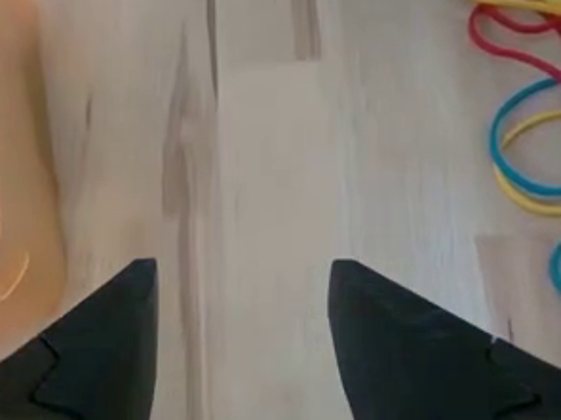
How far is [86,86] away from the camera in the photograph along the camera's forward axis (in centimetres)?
25.3

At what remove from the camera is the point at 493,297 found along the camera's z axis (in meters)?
0.21

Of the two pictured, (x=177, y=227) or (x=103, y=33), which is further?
(x=103, y=33)

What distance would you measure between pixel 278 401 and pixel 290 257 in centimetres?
4.8

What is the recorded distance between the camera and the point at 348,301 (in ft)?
0.32

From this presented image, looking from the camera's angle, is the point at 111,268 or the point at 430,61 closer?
the point at 111,268

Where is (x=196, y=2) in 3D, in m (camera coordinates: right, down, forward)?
(-0.037, -0.091, 0.264)

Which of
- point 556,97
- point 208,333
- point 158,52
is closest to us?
point 208,333

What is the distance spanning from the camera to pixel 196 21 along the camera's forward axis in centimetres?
26.0

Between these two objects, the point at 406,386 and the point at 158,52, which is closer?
the point at 406,386

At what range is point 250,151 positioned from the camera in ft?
0.77

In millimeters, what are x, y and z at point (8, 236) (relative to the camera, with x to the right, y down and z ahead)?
(-79, 8, 171)

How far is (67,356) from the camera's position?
0.221 feet

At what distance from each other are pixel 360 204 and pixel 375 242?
0.01 meters

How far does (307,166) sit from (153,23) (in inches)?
3.83

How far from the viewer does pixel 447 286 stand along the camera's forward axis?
0.21 m

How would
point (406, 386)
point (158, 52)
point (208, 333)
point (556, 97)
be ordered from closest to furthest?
point (406, 386) → point (208, 333) → point (556, 97) → point (158, 52)

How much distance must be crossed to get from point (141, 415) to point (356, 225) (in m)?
0.14

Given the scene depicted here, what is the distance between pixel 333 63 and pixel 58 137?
0.381 ft

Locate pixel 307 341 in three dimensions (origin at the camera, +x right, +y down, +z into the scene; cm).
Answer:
(0.8, 4.3, 20.9)

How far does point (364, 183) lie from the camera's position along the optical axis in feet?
0.75

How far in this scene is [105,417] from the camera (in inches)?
2.57

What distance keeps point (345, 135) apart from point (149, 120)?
78mm
